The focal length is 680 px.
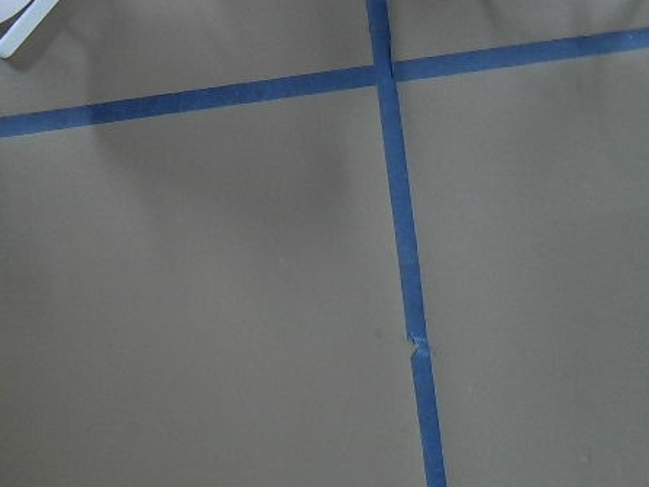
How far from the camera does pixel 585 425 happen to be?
33.9 cm

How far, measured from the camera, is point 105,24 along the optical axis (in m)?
0.34

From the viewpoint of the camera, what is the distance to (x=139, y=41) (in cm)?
33.9

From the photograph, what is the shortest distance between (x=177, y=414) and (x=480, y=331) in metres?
0.16

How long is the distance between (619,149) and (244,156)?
0.605 feet

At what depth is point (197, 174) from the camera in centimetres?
33.9

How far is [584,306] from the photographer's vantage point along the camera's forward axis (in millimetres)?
339

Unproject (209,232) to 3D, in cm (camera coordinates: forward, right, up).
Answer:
(33.9, -5.8, 0.5)

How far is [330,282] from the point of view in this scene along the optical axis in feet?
1.11

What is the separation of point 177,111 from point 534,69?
17.6cm

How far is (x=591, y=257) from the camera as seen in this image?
339mm

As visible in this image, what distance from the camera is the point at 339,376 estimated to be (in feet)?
1.11

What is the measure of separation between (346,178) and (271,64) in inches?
2.61

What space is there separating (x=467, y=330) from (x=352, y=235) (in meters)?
0.07

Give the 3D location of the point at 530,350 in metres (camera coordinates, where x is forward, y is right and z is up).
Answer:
(0.339, 0.103, -0.054)

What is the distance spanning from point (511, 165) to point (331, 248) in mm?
97

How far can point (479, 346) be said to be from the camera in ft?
1.11

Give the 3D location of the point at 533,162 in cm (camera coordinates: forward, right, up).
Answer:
(33.9, 10.3, 4.0)
